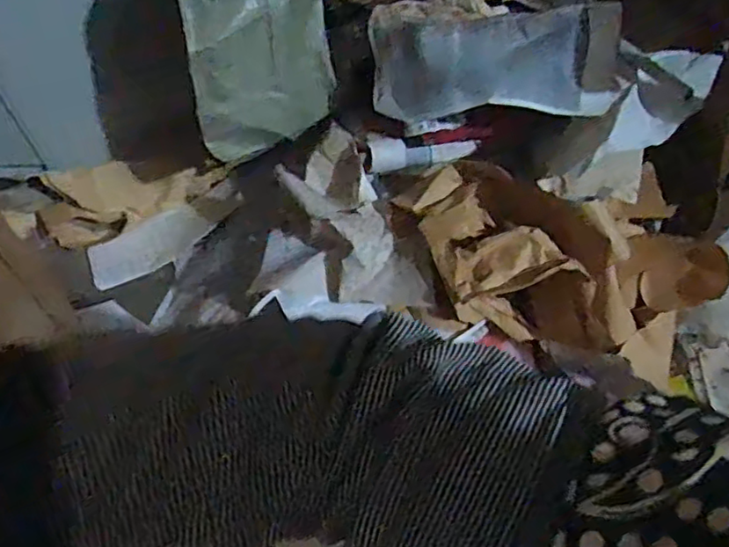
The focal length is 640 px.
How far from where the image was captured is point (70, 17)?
100.5 cm

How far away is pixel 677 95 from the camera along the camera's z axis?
651 mm

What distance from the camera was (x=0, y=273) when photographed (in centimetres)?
44.4

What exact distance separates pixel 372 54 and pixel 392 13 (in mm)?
50

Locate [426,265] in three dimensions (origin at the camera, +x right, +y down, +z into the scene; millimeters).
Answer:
(68, -9, 700)

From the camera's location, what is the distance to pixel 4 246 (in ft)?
1.50

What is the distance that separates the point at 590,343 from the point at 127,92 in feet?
2.74

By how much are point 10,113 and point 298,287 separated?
65.2 centimetres

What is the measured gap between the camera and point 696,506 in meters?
0.17

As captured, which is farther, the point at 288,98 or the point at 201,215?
the point at 201,215

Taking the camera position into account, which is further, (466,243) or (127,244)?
(127,244)

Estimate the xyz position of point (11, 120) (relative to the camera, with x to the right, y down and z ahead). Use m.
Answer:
(-0.590, -0.258, 1.114)

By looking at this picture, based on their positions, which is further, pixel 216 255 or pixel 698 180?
pixel 216 255

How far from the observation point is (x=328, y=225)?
75.3 centimetres

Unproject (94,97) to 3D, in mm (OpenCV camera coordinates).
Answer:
(-448, -293, 1096)

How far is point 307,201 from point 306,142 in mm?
121

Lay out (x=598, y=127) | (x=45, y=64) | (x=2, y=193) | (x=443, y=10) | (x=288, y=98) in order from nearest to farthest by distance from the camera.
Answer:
(x=598, y=127) → (x=443, y=10) → (x=288, y=98) → (x=45, y=64) → (x=2, y=193)

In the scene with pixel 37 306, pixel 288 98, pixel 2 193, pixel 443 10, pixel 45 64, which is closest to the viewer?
pixel 37 306

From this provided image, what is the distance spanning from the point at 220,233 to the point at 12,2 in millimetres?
447

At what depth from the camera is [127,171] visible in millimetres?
1159

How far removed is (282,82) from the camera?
0.79m

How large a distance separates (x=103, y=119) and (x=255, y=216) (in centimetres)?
33.1

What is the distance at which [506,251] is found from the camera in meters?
0.66
